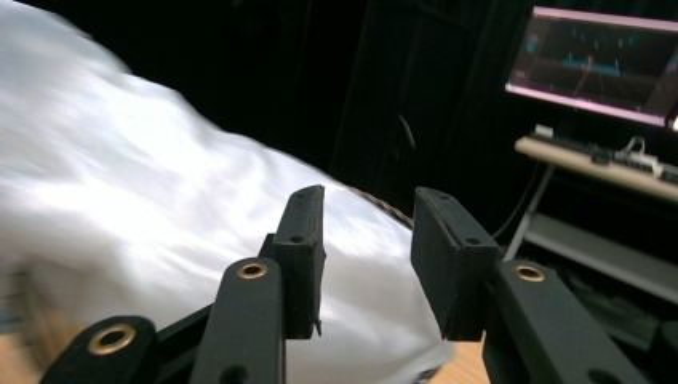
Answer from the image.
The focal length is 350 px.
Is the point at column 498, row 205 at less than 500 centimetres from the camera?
Yes.
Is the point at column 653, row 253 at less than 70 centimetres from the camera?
No.
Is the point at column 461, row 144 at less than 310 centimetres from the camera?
Yes.
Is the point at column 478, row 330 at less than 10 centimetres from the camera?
Yes.
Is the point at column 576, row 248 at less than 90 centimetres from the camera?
No.
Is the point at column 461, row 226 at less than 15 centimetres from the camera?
Yes.
